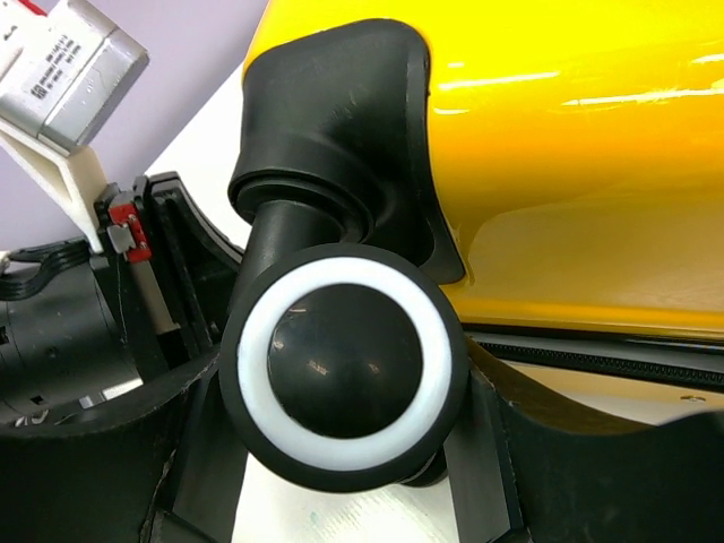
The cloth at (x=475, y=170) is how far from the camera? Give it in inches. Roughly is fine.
I can't tell, because I don't see any cloth.
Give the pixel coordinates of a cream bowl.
I don't see a cream bowl.
